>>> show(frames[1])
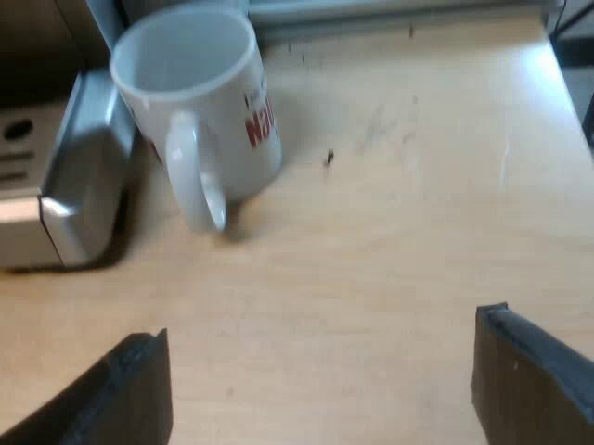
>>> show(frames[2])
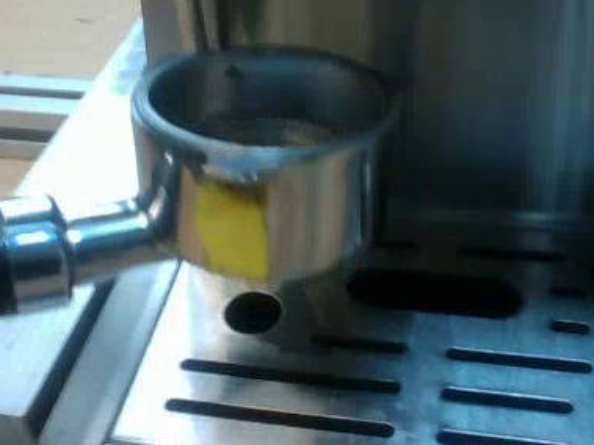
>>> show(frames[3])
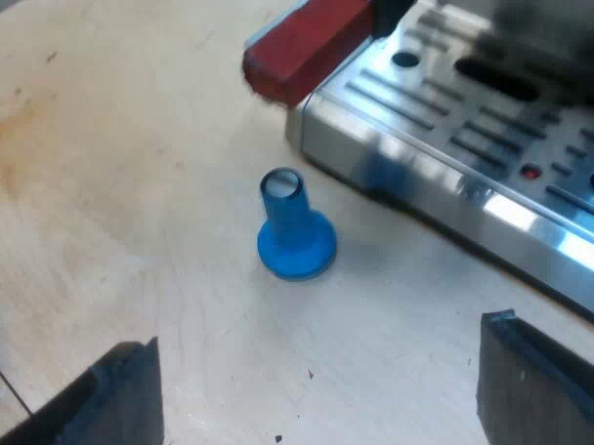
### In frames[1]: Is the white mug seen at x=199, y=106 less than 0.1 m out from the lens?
No

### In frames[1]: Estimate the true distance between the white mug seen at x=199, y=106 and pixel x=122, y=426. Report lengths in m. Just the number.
0.230

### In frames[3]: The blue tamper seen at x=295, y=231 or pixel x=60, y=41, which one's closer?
blue tamper seen at x=295, y=231

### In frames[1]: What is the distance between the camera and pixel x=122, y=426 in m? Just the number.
0.087

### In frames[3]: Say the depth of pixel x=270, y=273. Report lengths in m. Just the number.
0.377

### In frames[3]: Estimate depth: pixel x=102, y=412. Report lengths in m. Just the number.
0.084

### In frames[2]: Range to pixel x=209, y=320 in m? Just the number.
0.300

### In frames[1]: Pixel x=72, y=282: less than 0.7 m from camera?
Yes

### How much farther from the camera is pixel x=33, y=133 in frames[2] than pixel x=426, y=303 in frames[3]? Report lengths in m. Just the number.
0.106

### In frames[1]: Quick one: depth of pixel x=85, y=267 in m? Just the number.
0.350

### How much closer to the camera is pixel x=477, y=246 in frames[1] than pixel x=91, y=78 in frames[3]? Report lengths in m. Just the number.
0.185

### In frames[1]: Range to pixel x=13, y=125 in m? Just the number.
0.351

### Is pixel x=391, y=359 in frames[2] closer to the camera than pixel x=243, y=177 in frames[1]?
Yes

